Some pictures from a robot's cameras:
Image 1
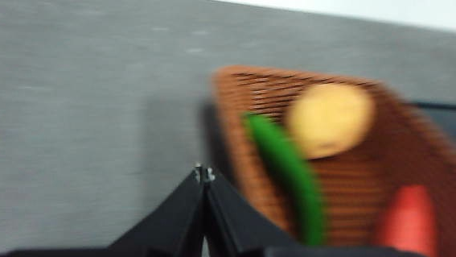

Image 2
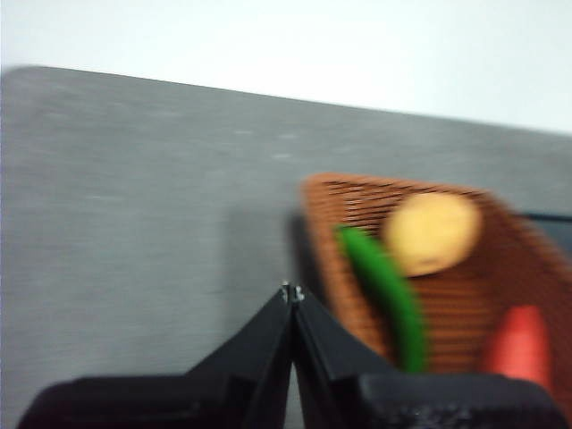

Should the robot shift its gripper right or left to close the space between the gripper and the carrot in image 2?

right

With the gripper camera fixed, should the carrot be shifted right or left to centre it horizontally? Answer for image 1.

left

